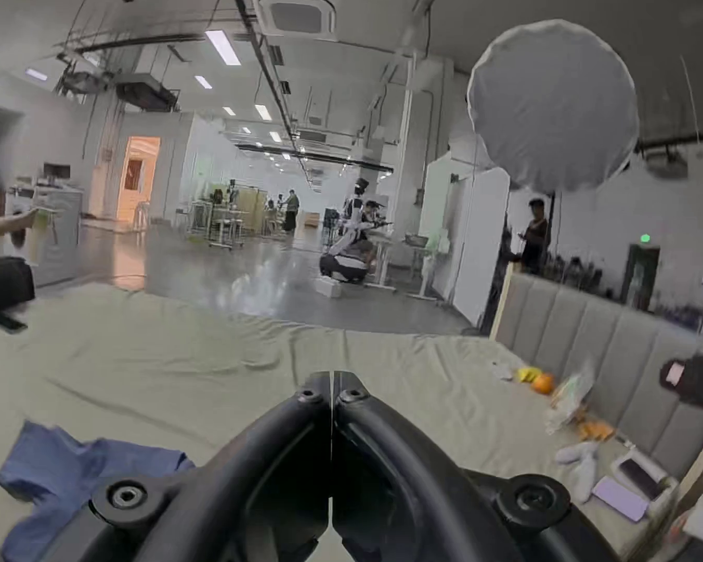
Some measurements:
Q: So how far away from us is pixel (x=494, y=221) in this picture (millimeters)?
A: Pixel (x=494, y=221) appears at a camera distance of 2955 mm.
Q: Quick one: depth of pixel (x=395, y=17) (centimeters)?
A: Pixel (x=395, y=17) appears at a camera distance of 428.8 cm.
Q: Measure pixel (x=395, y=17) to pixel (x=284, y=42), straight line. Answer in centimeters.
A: A string stretched from pixel (x=395, y=17) to pixel (x=284, y=42) would measure 299.6 cm.
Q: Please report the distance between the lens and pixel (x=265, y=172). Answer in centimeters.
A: The distance between the lens and pixel (x=265, y=172) is 692.2 cm.
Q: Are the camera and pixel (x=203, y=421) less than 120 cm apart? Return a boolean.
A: True
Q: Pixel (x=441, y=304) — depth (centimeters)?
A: The camera is separated from pixel (x=441, y=304) by 397.7 cm.
